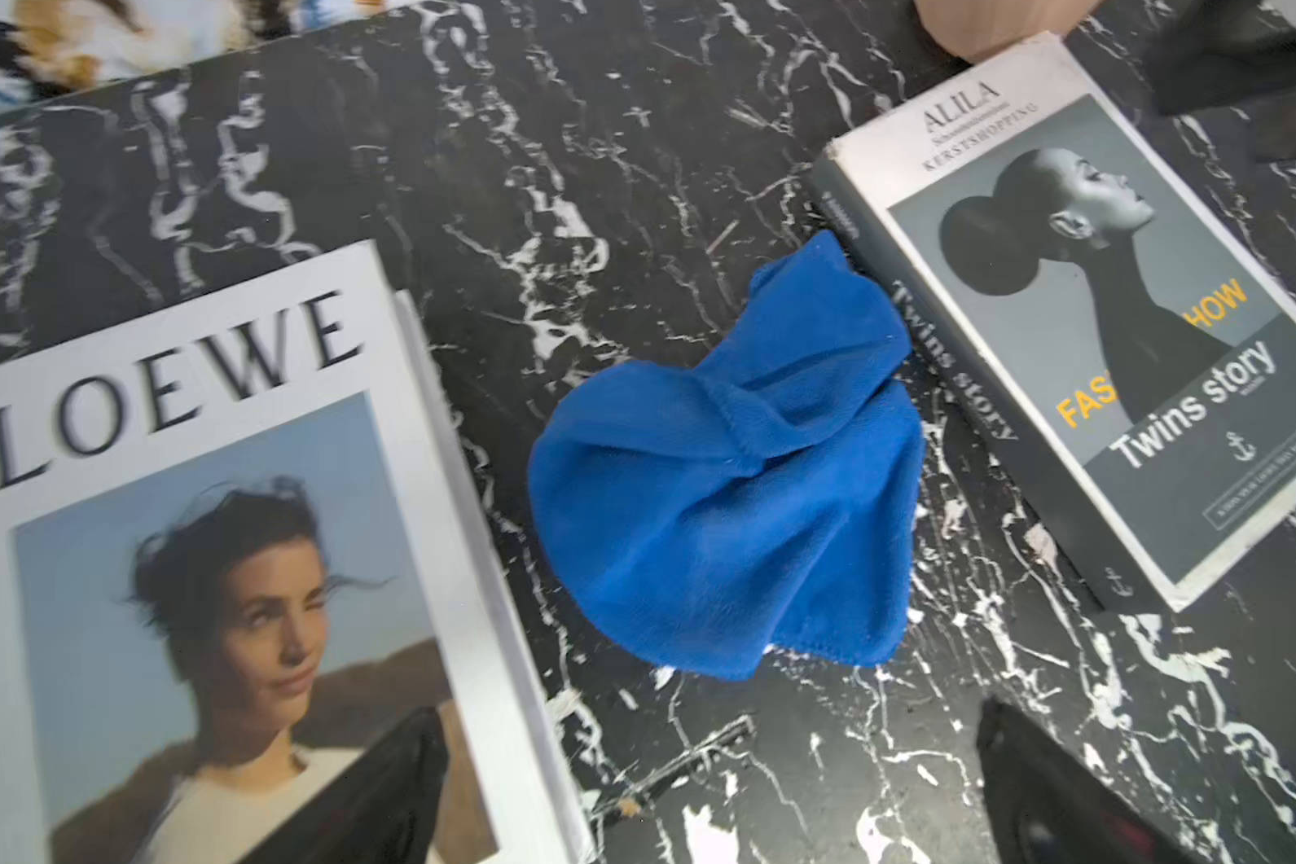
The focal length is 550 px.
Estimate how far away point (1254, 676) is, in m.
0.279
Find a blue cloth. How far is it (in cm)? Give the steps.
Position in the image: (731, 492)
Endpoints: (586, 616), (915, 407)
Size in the image = sqrt((915 - 586)^2 + (616 - 407)^2) = 390 px
Actual size ≈ 17.2 cm
Distance from the camera = focal length * actual size / size in the image = 550 * 17.2 / 390 = 24.3 cm
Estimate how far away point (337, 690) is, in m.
0.195
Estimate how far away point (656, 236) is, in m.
0.310
